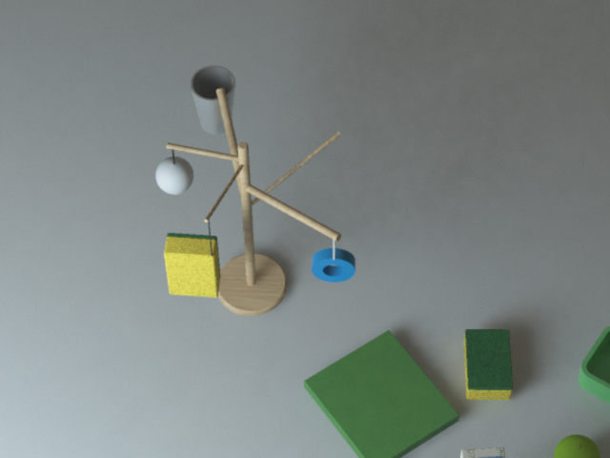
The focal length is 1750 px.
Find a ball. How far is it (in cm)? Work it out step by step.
Pixel: (174, 176)
Opposite edges: (155, 175), (193, 175)
Size in the image = 193 − 155 = 38 px
Physical size ≈ 5.5 cm
Depth = focal length × physical size ÷ size in the image = 1750 × 5.5 ÷ 38 = 253.3 cm
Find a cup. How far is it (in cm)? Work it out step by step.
Pixel: (209, 95)
Opposite edges: (213, 65), (213, 134)
Size in the image = 134 − 65 = 69 px
Physical size ≈ 11.1 cm
Depth = focal length × physical size ÷ size in the image = 1750 × 11.1 ÷ 69 = 281.5 cm
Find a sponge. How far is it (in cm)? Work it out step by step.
Pixel: (488, 364)
Opposite edges: (488, 329), (488, 399)
Size in the image = 399 − 329 = 70 px
Physical size ≈ 11.2 cm
Depth = focal length × physical size ÷ size in the image = 1750 × 11.2 ÷ 70 = 280.0 cm
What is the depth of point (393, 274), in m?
2.86
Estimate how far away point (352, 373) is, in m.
2.73
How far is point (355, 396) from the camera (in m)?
2.71
